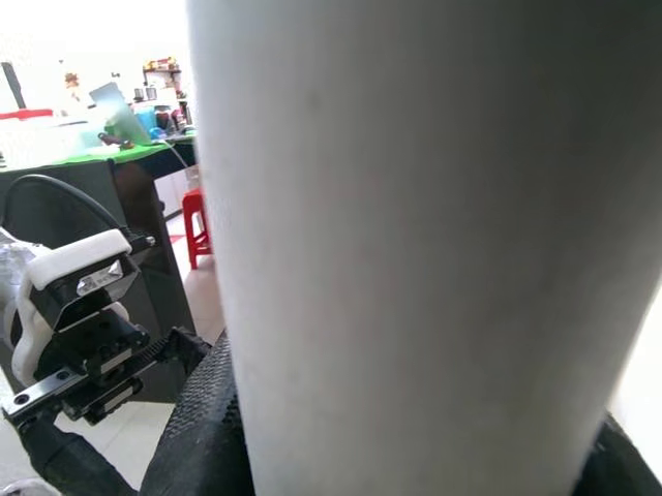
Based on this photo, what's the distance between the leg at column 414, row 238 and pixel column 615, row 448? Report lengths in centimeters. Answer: roughly 5.0 cm
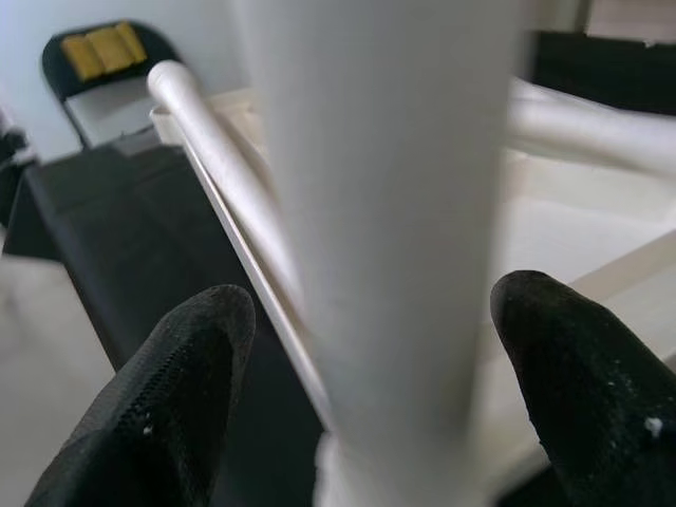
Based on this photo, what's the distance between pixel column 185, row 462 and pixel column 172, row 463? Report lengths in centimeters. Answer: roughly 0.3 cm
